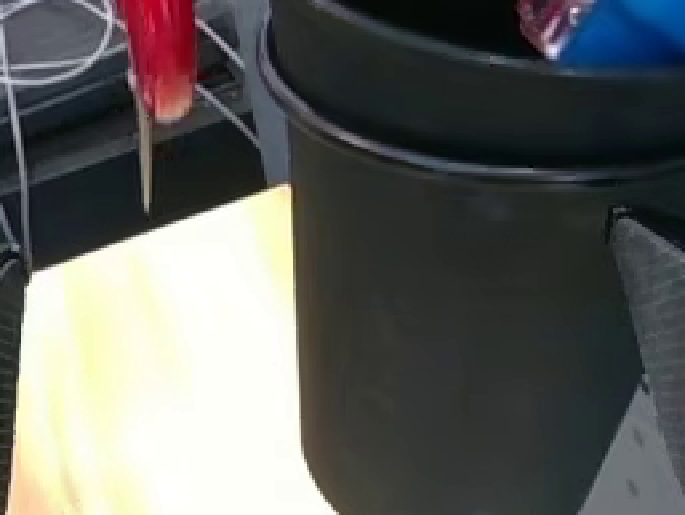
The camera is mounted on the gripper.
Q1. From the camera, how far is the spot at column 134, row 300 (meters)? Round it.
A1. Around 0.55 m

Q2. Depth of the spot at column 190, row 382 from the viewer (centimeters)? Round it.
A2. Around 50 cm

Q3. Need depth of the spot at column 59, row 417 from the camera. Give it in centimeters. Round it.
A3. Around 49 cm

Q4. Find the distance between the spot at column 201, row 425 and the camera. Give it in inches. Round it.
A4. Around 19 in

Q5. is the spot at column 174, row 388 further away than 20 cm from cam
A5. Yes

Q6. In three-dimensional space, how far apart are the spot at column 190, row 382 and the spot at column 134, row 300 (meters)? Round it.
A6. Around 0.07 m

